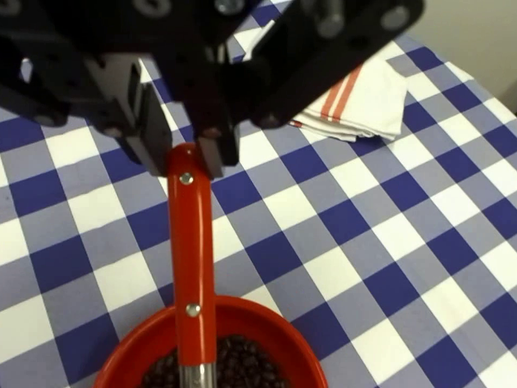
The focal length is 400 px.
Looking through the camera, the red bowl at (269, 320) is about 297 millimetres away.
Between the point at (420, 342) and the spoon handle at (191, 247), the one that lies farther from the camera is the point at (420, 342).
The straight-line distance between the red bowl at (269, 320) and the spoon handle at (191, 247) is 161 millimetres.
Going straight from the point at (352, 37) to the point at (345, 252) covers 328 millimetres.
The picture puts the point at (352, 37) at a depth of 86 millimetres.
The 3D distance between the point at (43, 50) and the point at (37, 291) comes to 309 millimetres.
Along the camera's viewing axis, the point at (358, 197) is 429 millimetres out.
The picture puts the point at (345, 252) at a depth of 393 millimetres.
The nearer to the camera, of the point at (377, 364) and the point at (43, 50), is the point at (43, 50).
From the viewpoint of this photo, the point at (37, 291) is 338 millimetres away.
